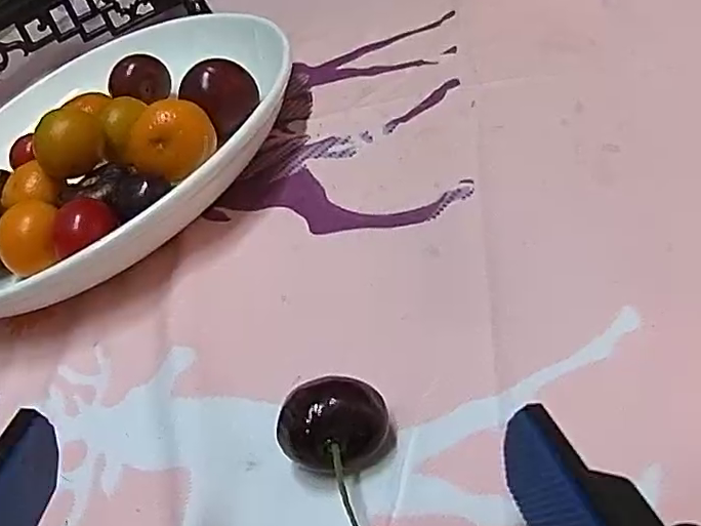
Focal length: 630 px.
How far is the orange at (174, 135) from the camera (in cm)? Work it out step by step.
True size ≈ 3.9 cm
Endpoints: (140, 170), (201, 109)
Size in the image = √((201 − 140)² + (170 − 109)²) = 86 px
Depth = focal length × true size ÷ size in the image = 630 × 3.9 ÷ 86 = 28.6 cm
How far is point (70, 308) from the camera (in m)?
0.272
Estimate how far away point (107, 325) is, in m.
0.254
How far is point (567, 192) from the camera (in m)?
0.214
